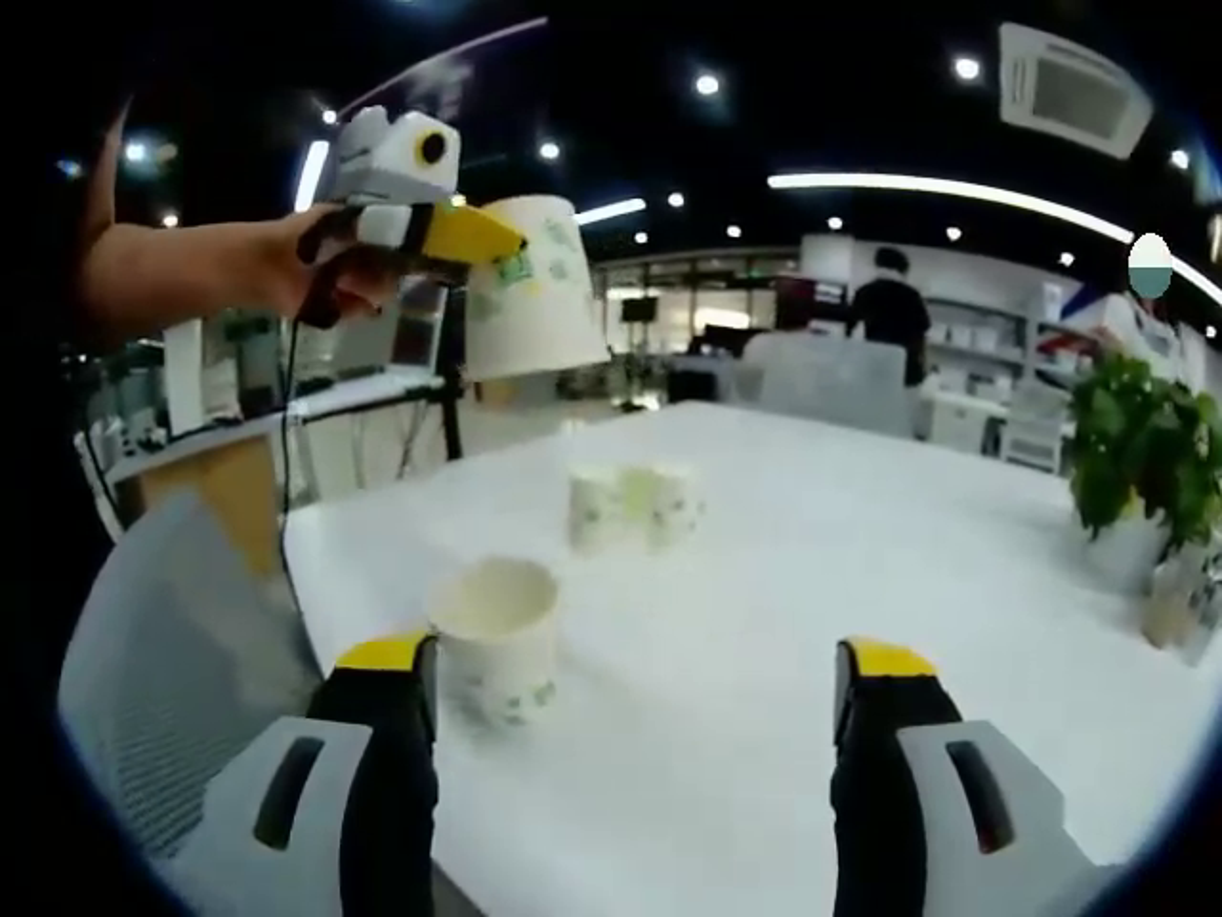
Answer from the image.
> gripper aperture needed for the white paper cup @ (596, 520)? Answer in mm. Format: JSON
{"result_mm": 55}
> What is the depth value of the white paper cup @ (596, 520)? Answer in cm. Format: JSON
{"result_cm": 39.0}
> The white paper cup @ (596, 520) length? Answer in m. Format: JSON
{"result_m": 0.084}
